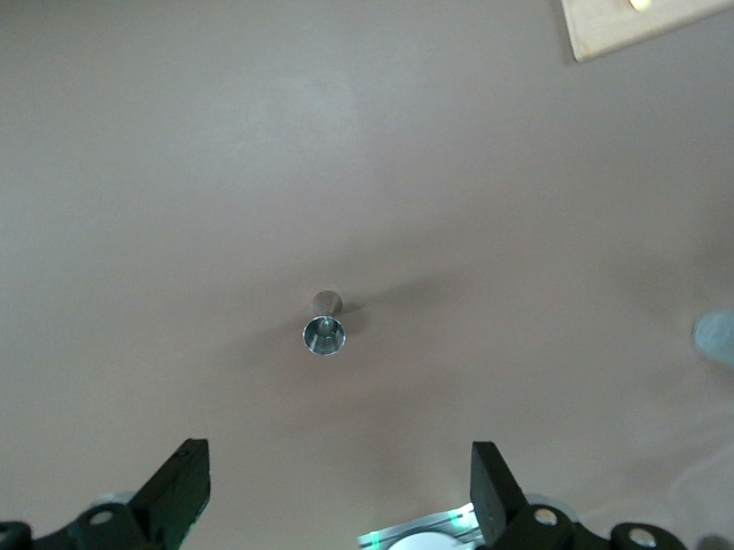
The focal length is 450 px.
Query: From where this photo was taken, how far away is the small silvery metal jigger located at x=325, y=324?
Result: Looks like 20.5 in.
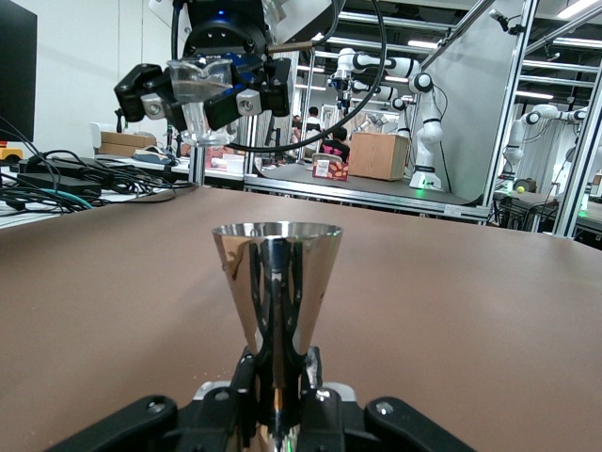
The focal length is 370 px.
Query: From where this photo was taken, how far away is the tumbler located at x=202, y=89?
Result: Looks like 11.8 in.
